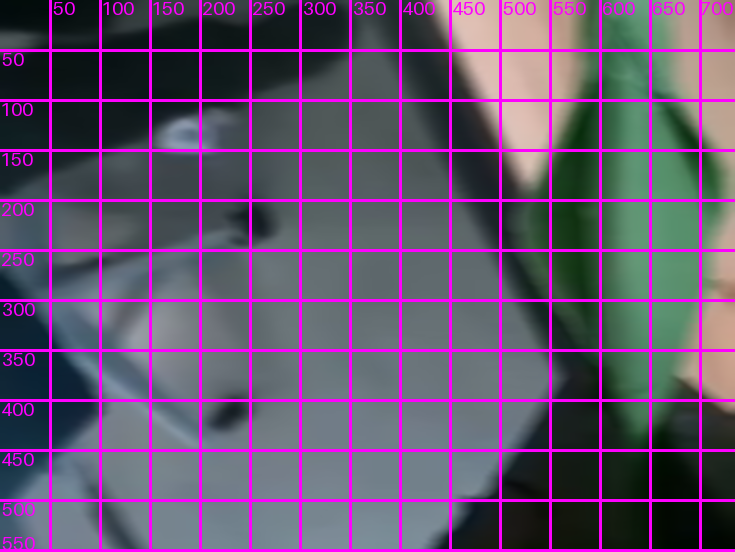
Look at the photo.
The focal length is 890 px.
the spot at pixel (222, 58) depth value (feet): 4
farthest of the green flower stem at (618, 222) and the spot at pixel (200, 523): spot at pixel (200, 523)
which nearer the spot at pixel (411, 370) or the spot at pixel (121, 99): spot at pixel (121, 99)
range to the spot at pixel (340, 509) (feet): 5
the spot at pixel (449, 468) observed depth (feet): 5
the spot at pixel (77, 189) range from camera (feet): 5
